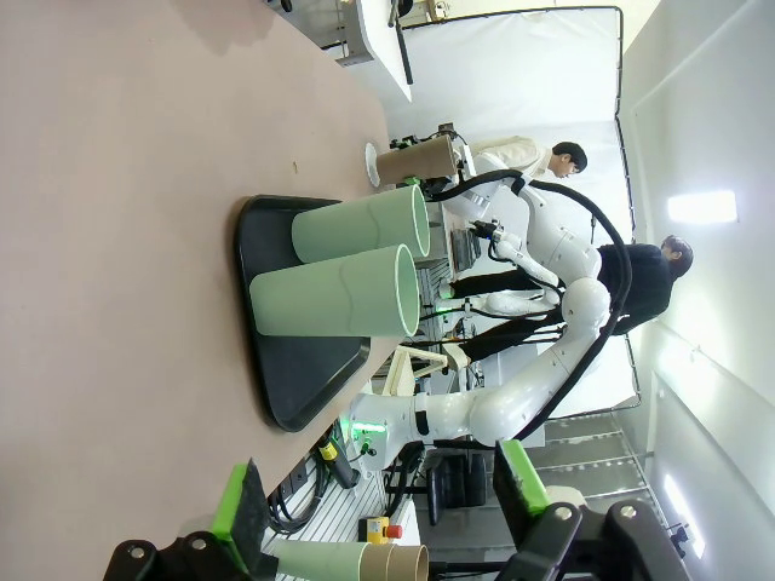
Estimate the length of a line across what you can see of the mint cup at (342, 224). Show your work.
Actual size ≈ 16.0 cm
Edge pixels: (293, 227), (428, 220)
Size in the image = √((428 − 293)² + (227 − 220)²) = 135 px
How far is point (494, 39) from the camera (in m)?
2.993
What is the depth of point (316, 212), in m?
0.497
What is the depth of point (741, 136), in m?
2.096
